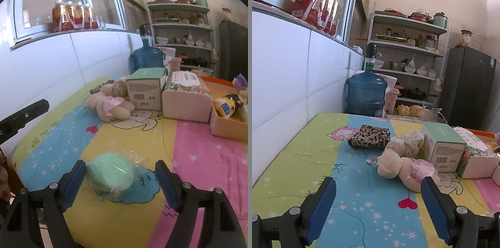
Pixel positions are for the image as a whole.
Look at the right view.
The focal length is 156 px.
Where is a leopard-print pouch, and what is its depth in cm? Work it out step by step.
Location: (370, 136)
Endpoints: (352, 136), (390, 136)
Size in the image = 390 - 352 = 38 px
True size: about 7.9 cm
Distance from the camera = focal length * true size / size in the image = 156 * 7.9 / 38 = 32.4 cm
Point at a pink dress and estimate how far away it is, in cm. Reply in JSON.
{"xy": [423, 169], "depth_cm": 22.5}
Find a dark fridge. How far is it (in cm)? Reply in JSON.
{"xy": [467, 86], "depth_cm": 166.6}
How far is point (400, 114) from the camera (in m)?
1.46
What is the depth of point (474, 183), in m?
0.25
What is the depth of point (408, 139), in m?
0.27
